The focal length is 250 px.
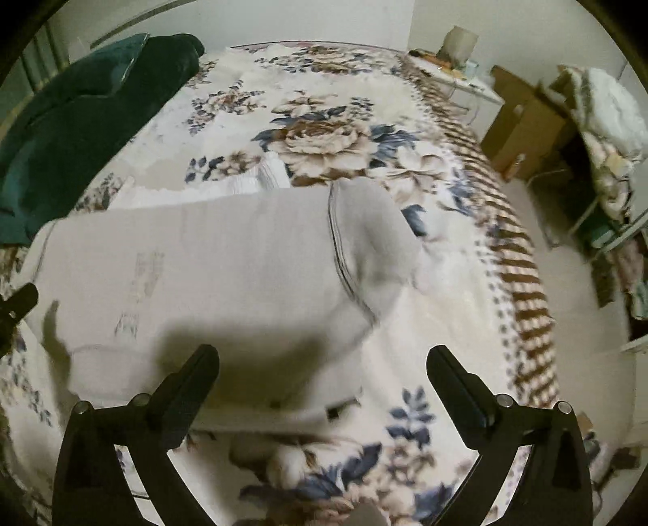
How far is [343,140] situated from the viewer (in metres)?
0.35

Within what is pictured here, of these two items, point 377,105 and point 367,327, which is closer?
point 367,327

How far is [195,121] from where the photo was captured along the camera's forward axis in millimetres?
385

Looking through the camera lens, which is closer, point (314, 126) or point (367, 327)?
point (367, 327)

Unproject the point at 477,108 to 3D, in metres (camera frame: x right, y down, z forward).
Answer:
(0.678, -0.711, 0.733)

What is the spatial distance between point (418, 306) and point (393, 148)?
25.3 cm

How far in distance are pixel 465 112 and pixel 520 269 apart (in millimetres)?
915

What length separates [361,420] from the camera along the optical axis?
0.21 metres

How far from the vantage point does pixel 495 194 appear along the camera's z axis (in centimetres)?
32.7

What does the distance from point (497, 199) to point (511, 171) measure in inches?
42.71

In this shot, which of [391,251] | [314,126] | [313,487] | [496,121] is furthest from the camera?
[496,121]

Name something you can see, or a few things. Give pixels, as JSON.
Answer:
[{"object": "cluttered rack", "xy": [608, 182]}]

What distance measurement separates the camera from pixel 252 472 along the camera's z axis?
18.7 centimetres

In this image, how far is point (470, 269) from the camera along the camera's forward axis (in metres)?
0.27

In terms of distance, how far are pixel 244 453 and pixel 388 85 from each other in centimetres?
71.0

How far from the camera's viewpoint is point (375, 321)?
0.25 metres

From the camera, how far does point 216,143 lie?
0.36 m

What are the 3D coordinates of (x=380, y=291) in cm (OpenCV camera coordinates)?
(6.3, 1.9, 25.7)
